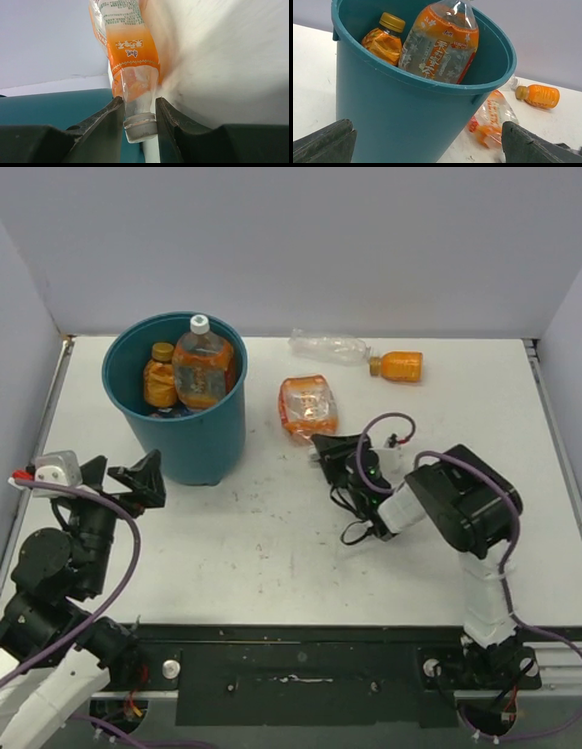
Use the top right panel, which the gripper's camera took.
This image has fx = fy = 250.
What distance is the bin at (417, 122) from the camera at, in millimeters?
294 millimeters.
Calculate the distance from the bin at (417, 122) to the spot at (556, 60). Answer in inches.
27.4 inches.
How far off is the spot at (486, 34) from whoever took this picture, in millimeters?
405 millimeters.
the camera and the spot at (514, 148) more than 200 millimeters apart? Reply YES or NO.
NO.
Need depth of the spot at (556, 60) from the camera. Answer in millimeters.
837 millimeters.
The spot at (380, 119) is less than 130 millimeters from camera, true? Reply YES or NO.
NO.
